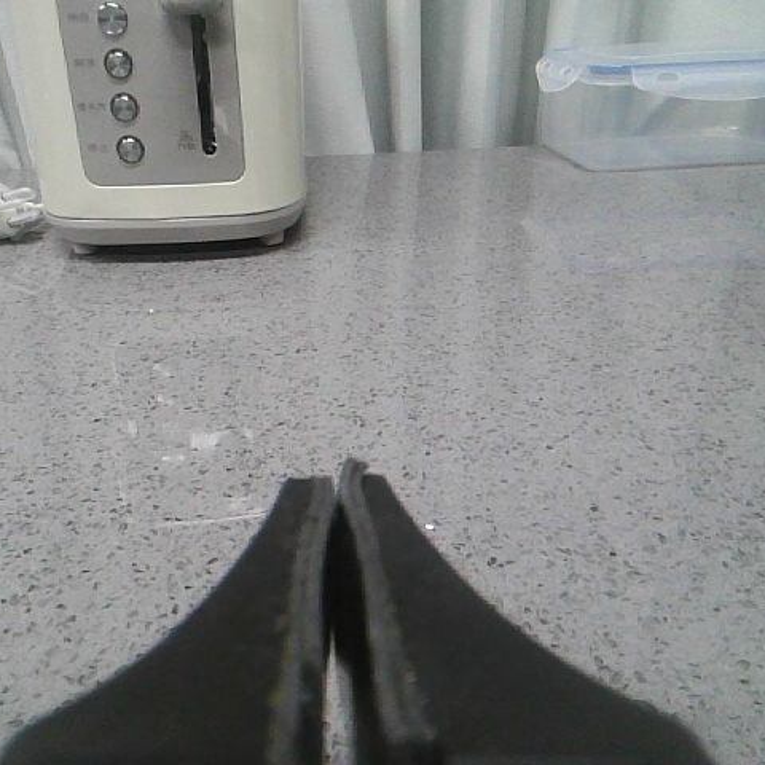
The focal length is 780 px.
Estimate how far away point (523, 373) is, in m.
0.312
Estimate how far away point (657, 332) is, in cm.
34.3
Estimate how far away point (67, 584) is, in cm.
21.2
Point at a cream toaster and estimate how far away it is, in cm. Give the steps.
Location: (163, 104)
Edge pixels: (26, 126), (301, 115)
Apparent span = √((301 - 26)² + (126 - 115)²) = 275 px
True span ≈ 14.4 cm
Distance from the camera = focal length × true span / apparent span = 780 × 14.4 / 275 = 40.8 cm
